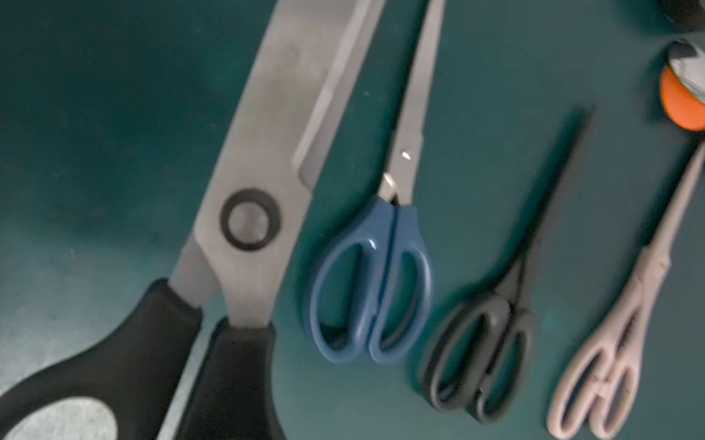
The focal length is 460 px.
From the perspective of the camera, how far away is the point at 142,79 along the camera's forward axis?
0.14 m

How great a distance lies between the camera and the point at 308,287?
18.7 centimetres

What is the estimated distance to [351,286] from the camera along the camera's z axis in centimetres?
20.3

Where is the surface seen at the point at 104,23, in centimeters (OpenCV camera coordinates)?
(-7.7, -5.7, 13.7)

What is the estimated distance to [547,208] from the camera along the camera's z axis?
0.26 metres

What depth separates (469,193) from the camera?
9.11 inches

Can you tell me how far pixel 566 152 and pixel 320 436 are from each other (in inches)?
7.39

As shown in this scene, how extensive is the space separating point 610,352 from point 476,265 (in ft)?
0.44

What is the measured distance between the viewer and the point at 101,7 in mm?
136

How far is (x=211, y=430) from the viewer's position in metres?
0.08

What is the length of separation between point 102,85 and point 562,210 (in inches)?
9.25

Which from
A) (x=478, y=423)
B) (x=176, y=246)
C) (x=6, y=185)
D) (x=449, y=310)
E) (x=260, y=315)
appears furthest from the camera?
(x=478, y=423)

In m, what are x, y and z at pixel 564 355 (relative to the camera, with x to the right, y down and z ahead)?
(0.128, 0.080, 0.298)

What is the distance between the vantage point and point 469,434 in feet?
0.87

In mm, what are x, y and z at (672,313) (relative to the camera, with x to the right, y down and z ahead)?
(224, 64, 356)

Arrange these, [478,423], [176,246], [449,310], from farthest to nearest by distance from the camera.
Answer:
[478,423], [449,310], [176,246]

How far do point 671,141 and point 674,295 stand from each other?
4.20 inches

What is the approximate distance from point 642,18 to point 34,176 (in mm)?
303

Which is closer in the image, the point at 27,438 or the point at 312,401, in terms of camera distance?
the point at 27,438

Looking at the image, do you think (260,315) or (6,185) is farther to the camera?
(6,185)

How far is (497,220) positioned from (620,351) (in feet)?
0.49

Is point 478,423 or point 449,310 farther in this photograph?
point 478,423

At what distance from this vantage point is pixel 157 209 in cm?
15.4
